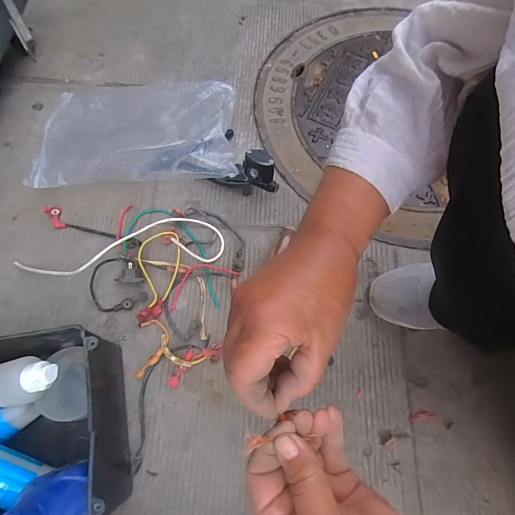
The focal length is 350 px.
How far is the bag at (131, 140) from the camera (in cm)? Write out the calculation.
Edges: (24, 179), (236, 167)
True span ≈ 36.0 cm
Span in pixels = sqrt((236 - 24)^2 + (179 - 167)^2) = 212 px
Distance = focal length * true span / span in pixels = 350 * 36.0 / 212 = 59.4 cm
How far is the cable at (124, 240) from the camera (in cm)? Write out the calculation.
Edges: (13, 261), (225, 242)
True span ≈ 31.7 cm
Span in pixels = sqrt((225 - 13)^2 + (261 - 242)^2) = 213 px
Distance = focal length * true span / span in pixels = 350 * 31.7 / 213 = 52.1 cm
